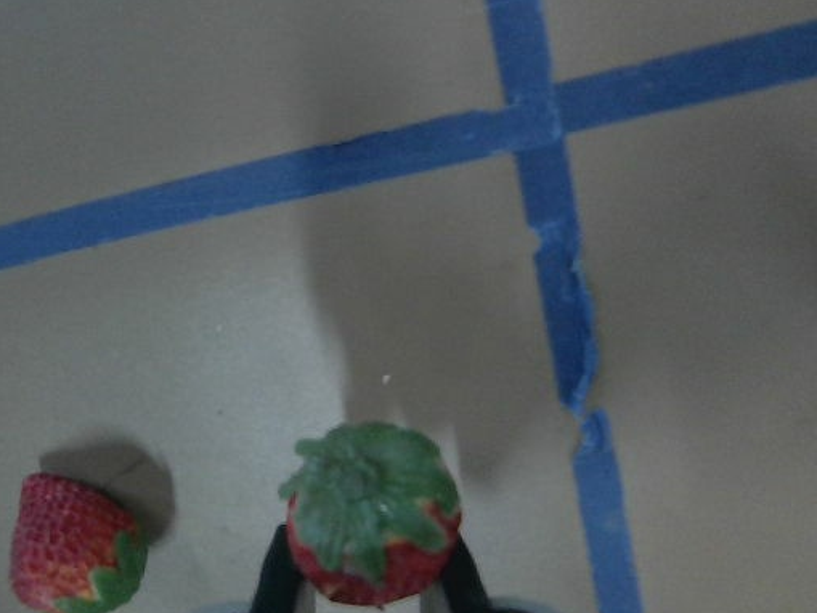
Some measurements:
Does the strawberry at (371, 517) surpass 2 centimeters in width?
Yes
